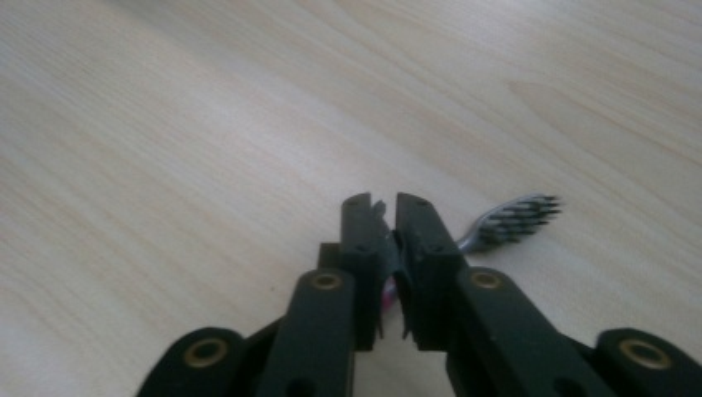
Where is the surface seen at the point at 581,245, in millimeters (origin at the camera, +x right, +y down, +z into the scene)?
(86, 18, 132)

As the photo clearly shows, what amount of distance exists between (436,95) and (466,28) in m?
0.039

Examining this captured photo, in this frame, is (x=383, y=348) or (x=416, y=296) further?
(x=383, y=348)

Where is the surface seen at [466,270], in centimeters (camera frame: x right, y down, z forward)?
(2.4, 1.5, 7.4)

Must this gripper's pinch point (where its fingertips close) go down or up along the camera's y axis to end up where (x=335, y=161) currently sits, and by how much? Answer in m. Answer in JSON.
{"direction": "up", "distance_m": 0.022}

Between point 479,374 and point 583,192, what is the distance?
10.8cm

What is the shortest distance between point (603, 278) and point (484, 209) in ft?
0.156

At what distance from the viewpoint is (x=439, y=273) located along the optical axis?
7.4 centimetres

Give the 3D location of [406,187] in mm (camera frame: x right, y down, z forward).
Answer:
(22, -4, 142)

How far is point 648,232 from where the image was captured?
0.133 metres

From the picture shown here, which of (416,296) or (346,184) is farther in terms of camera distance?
(346,184)

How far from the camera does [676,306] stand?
0.124 meters

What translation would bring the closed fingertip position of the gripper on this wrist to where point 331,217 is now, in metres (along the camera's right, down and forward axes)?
(-0.016, 0.001, 0.027)

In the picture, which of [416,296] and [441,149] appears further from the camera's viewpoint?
[441,149]

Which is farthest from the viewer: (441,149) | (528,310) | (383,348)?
(441,149)

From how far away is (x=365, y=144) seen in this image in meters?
0.149

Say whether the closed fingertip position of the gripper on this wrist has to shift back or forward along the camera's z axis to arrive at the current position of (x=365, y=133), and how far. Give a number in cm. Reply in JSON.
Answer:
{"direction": "forward", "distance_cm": 3.8}

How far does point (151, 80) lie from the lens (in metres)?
0.160

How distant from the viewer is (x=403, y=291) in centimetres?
8.3

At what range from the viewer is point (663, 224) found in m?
0.134

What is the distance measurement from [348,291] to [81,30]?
0.621ft

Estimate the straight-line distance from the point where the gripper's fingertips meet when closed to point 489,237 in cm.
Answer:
4.8

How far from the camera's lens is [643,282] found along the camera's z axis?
127mm

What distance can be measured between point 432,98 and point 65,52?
169 mm

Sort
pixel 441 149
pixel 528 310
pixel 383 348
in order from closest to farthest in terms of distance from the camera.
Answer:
pixel 528 310
pixel 383 348
pixel 441 149

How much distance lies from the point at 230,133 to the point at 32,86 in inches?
3.73

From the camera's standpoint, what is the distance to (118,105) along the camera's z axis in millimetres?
156
